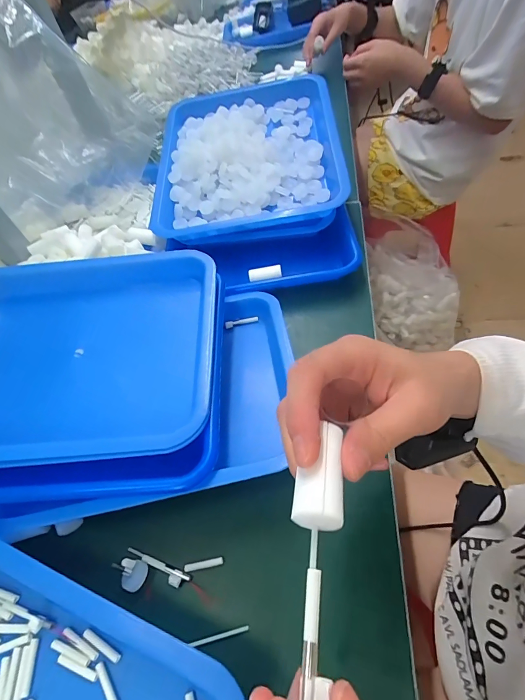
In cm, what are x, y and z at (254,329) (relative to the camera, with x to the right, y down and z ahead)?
(-1.0, -2.4, 41.4)

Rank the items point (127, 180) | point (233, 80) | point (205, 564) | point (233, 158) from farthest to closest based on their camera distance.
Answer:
point (233, 80) → point (127, 180) → point (233, 158) → point (205, 564)

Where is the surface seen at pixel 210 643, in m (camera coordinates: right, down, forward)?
(-0.037, 0.208, 0.250)

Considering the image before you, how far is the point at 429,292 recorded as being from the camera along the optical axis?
1.026 metres

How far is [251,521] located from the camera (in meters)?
0.287

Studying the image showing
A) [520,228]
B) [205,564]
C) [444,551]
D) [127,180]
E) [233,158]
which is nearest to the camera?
[205,564]

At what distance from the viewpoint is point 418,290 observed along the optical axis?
1.027 metres

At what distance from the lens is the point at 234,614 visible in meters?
0.260

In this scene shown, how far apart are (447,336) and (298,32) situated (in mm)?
906

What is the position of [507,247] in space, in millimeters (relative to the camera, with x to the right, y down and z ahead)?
(1030, -431, 1485)

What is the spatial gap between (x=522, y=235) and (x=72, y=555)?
183.3cm

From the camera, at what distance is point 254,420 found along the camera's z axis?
0.328 metres

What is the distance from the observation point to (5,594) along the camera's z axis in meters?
0.264

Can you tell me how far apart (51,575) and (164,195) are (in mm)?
453

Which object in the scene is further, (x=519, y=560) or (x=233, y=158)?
(x=233, y=158)

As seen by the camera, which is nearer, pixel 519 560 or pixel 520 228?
pixel 519 560

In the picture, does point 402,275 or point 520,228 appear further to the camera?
point 520,228

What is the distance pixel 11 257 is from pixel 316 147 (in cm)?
43.4

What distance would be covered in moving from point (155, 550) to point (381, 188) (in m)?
0.984

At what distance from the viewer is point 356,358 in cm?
17.5

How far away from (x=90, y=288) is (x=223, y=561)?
31.4 centimetres

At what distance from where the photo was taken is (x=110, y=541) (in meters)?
0.303

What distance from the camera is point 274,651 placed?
0.248 meters
